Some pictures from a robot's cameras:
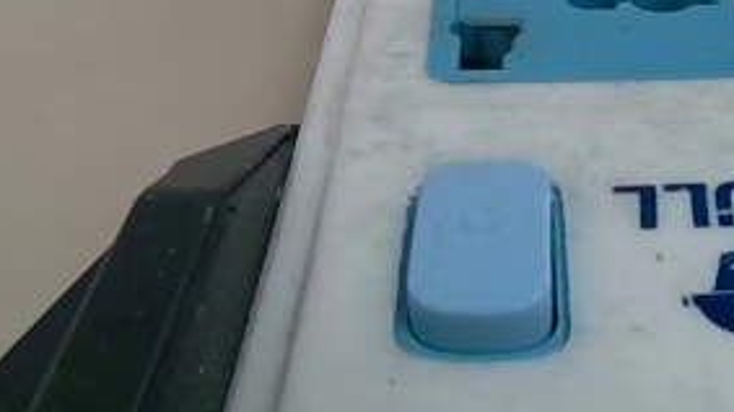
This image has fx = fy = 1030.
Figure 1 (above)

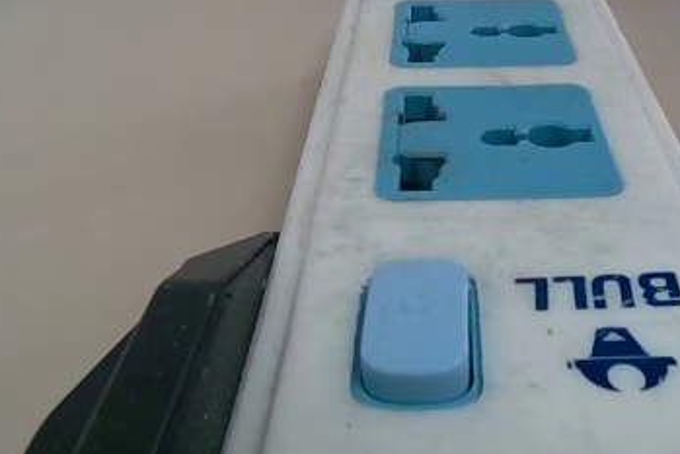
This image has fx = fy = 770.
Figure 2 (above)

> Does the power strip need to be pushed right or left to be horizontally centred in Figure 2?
left
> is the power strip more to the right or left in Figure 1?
right
